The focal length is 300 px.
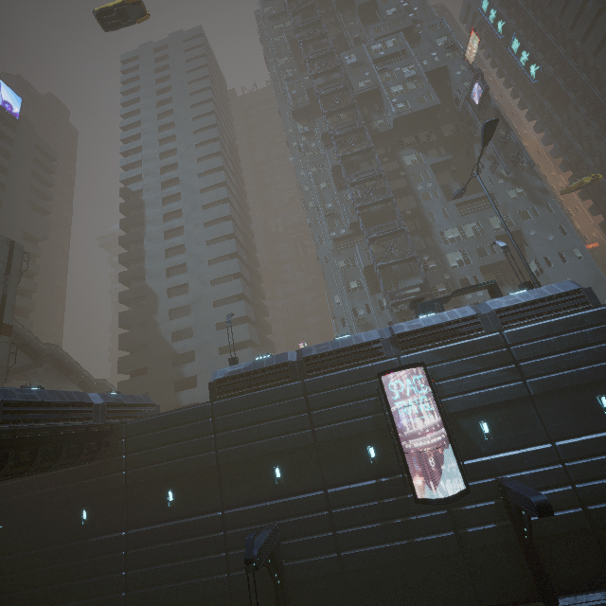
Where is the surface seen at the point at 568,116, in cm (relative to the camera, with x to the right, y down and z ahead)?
(4087, -2863, 4662)

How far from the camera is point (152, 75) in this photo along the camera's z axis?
181ft

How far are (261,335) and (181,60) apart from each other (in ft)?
174

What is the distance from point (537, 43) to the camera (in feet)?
159

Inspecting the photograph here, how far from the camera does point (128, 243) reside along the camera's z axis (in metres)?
43.6

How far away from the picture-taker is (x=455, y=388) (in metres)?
17.0

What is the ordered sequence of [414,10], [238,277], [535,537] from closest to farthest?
[535,537] < [238,277] < [414,10]

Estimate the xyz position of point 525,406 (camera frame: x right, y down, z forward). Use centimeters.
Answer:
(1197, 557, 1627)

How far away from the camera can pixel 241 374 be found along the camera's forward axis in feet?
65.0

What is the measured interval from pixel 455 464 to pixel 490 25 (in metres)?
74.0

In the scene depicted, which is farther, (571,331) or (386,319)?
(386,319)

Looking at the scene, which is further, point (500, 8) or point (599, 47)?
point (500, 8)

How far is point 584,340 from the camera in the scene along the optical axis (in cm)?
1659

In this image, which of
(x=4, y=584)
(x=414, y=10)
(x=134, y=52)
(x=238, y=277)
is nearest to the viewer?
(x=4, y=584)

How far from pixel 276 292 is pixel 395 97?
4497cm

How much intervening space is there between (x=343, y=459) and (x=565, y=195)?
236ft

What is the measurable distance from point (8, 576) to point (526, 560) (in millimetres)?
28397

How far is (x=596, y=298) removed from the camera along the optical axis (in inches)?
688

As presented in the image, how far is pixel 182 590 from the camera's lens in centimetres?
1617

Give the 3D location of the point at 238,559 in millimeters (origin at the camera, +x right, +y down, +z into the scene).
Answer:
(-3462, 13670, 16172)

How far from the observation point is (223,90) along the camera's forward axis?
64.4 metres

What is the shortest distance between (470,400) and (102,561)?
22698 mm
